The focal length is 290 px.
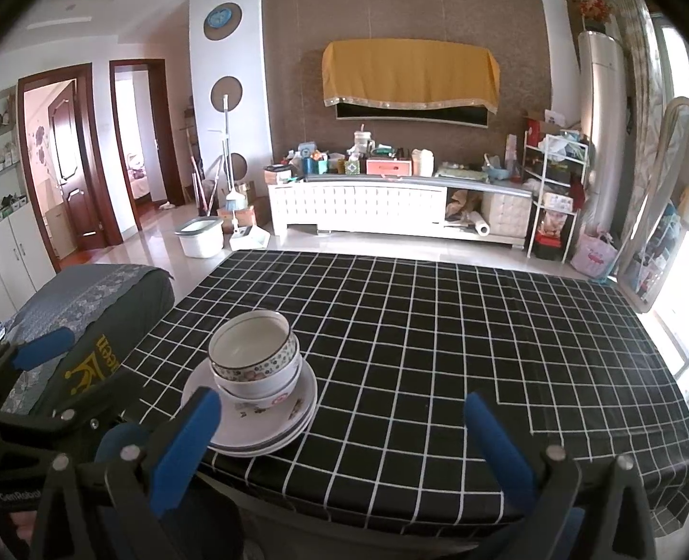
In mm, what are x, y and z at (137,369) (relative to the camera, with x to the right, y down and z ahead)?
(-388, 159, 428)

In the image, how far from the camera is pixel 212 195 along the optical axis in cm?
217.5

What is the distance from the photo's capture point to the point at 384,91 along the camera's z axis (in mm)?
1655

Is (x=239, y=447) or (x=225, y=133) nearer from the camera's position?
(x=239, y=447)

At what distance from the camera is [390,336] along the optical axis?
1.628 feet

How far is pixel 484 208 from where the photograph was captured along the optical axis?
1.859 meters

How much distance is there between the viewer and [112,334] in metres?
0.614

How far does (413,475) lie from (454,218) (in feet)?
6.061

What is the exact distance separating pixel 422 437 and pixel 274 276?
0.498 metres

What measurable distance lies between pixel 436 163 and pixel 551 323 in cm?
160.6

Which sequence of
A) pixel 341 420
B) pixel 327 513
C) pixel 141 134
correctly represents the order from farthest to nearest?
pixel 141 134, pixel 341 420, pixel 327 513

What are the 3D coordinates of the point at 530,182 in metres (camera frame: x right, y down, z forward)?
(1.243, -0.681, 1.601)

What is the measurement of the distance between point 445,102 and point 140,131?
391.4 cm

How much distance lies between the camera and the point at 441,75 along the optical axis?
4.954 ft

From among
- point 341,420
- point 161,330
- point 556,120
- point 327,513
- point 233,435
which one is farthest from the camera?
point 556,120

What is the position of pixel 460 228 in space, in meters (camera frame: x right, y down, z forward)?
(0.761, -0.348, 1.803)

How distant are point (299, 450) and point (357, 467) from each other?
75mm

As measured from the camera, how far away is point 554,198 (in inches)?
56.75

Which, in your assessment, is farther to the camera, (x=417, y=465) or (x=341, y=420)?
(x=341, y=420)

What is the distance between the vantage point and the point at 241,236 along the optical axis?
1.875 metres

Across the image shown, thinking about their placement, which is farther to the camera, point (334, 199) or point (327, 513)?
point (334, 199)

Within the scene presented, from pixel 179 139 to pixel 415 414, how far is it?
3918 mm

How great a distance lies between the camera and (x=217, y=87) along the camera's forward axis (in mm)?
1855
